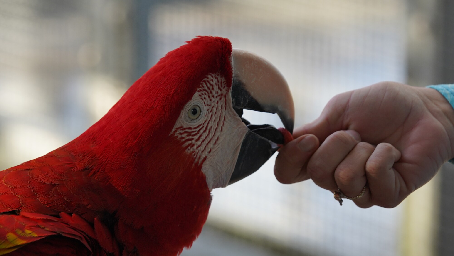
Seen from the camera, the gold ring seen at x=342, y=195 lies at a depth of 259 mm.
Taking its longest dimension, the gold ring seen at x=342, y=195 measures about 19 mm.
